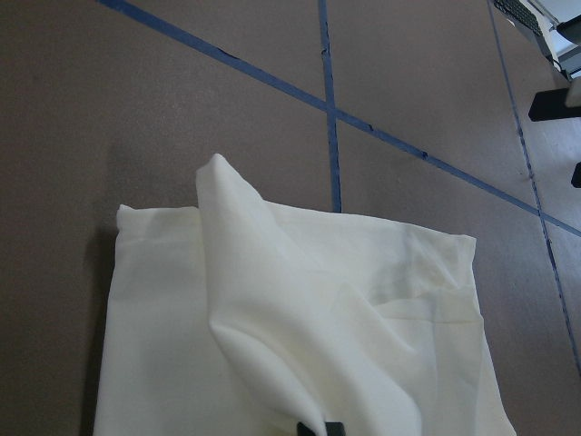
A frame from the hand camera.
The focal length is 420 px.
Input: distance camera the point at [48, 397]
A. 16.7 centimetres B. 29.0 centimetres
Output: A
Input: Tell me which of the point at [323, 40] and the point at [81, 127] sits nearer to the lens.
A. the point at [323, 40] B. the point at [81, 127]
Output: B
Input: The point at [244, 312] from the point at [404, 412], distance?
A. 7.6 centimetres B. 17.3 centimetres C. 11.4 centimetres
Output: C
Input: Who's farther from the camera here, the point at [125, 279] or the point at [404, 412]?
A. the point at [404, 412] B. the point at [125, 279]
Output: A
Input: In this picture, how far from the camera is the point at [221, 295]?
A. 34.9 centimetres B. 17.4 centimetres
Output: B
